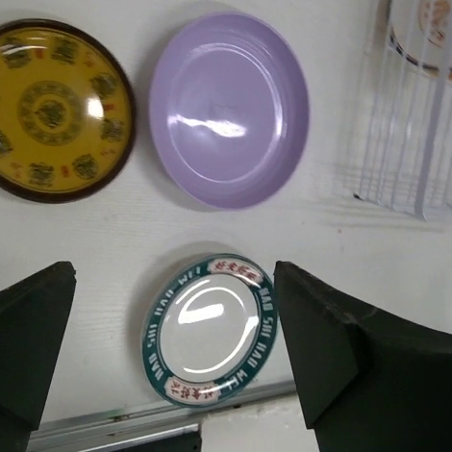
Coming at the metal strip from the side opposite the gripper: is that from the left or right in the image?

left

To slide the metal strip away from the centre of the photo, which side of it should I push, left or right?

right

